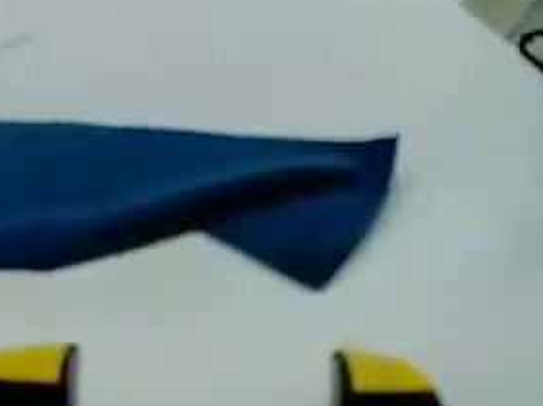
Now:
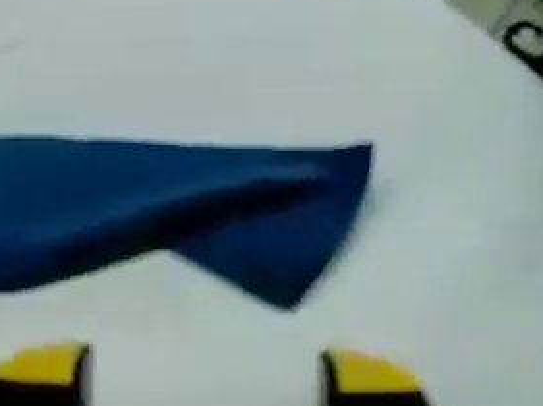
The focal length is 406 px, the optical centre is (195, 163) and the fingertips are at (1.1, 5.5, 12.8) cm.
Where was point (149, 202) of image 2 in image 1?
[179, 187]
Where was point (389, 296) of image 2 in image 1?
[411, 282]
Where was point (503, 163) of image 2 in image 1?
[518, 162]
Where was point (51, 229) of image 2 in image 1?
[80, 211]
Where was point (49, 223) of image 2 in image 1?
[77, 206]
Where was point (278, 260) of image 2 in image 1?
[308, 244]
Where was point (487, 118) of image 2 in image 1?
[503, 120]
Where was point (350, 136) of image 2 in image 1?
[375, 129]
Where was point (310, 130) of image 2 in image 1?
[333, 124]
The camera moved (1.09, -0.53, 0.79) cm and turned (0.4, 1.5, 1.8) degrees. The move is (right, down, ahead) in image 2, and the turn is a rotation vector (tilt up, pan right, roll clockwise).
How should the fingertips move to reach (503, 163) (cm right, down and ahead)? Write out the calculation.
Same point in image 1: (518, 162)
Lens distortion: too large to triangulate
Depth by eye ~ 17.4 cm
Right of the camera ~ 16.7 cm
Down from the camera ~ 0.0 cm
From the fingertips = (right, down, depth) - fingertips = (16.7, 0.0, 17.4) - (1.1, 5.5, 12.8) = (15.6, -5.5, 4.6) cm
Would the fingertips close on that exact spot? no
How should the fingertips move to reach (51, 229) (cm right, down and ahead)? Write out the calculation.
Same point in image 1: (80, 211)
Lens distortion: too large to triangulate
Depth by eye ~ 19.9 cm
Right of the camera ~ -7.5 cm
Down from the camera ~ 3.4 cm
From the fingertips = (right, down, depth) - fingertips = (-7.5, 3.4, 19.9) - (1.1, 5.5, 12.8) = (-8.6, -2.1, 7.1) cm
Would the fingertips close on that exact spot? no
